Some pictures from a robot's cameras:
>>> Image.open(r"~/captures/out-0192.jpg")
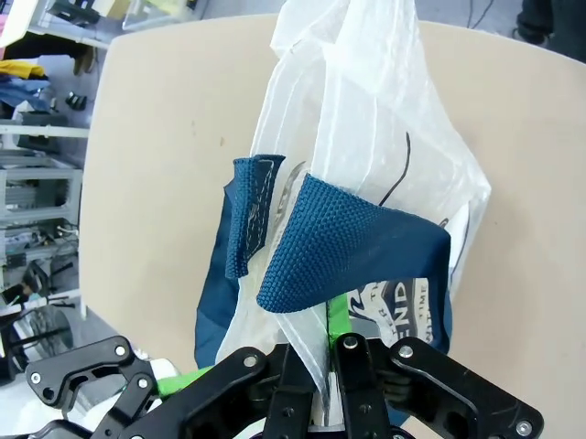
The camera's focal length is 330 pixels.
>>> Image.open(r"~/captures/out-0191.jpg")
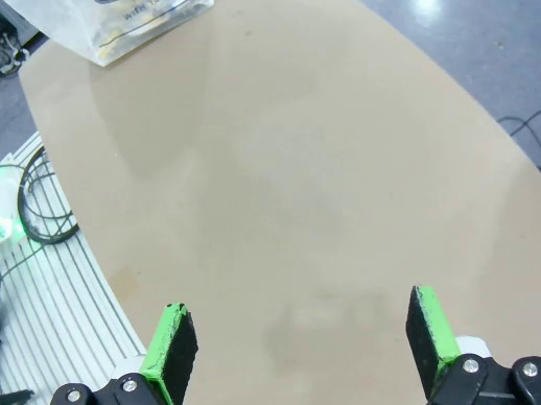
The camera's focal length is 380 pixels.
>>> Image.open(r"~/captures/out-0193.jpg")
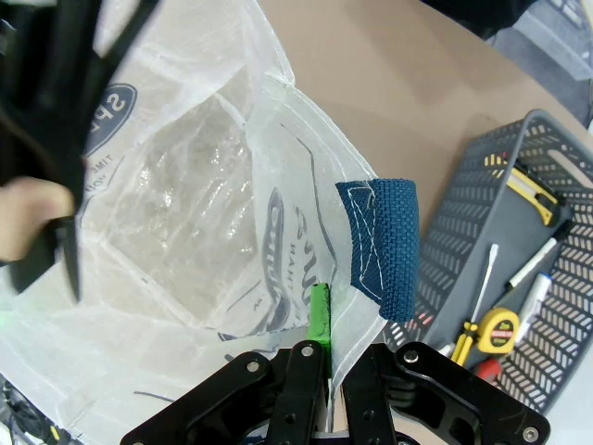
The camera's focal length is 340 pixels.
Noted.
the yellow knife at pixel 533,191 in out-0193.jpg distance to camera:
316 millimeters
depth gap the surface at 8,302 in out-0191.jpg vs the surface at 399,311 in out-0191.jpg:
414 millimeters
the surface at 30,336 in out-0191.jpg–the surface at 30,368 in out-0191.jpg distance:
82 millimeters
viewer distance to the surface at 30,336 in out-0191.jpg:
759 millimeters
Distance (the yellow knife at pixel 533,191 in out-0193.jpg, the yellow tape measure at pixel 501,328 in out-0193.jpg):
161 millimeters
